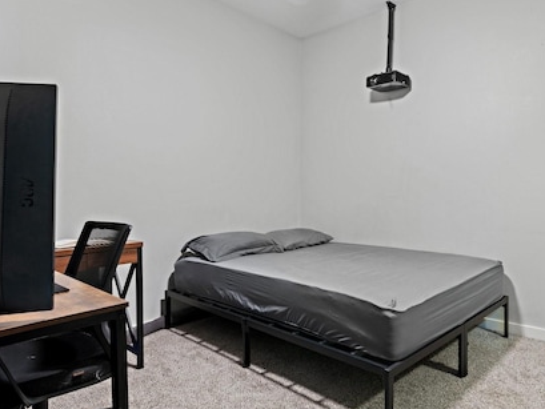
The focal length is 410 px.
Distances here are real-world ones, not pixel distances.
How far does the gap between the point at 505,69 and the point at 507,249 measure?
136 centimetres

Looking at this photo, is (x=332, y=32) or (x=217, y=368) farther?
(x=332, y=32)

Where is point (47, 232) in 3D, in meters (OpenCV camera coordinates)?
(-0.52, 0.06, 1.05)

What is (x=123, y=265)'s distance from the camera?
3.10 metres

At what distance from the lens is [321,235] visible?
12.7ft

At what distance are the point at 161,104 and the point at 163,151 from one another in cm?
37

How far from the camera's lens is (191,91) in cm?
354

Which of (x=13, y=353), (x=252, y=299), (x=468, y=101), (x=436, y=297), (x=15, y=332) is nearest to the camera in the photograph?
(x=15, y=332)

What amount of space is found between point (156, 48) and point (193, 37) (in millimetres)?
371

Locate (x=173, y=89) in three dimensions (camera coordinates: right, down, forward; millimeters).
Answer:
(-773, -926, 3430)

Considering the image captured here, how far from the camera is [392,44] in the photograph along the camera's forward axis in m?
3.54

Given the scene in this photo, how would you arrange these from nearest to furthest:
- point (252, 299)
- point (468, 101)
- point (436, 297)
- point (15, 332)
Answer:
1. point (15, 332)
2. point (436, 297)
3. point (252, 299)
4. point (468, 101)

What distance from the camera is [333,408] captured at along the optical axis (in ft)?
6.69

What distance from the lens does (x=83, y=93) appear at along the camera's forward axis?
117 inches

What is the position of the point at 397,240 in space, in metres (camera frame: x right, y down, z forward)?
(1.13, 0.32, 3.57)

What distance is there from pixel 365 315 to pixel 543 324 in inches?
68.4

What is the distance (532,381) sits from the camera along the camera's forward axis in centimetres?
215

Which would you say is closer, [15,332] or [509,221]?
[15,332]

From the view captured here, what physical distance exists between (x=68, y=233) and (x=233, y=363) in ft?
4.49

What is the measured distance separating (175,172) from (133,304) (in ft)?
3.45

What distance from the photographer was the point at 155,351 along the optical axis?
2923mm

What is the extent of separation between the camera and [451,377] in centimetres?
226

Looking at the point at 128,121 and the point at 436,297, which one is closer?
the point at 436,297
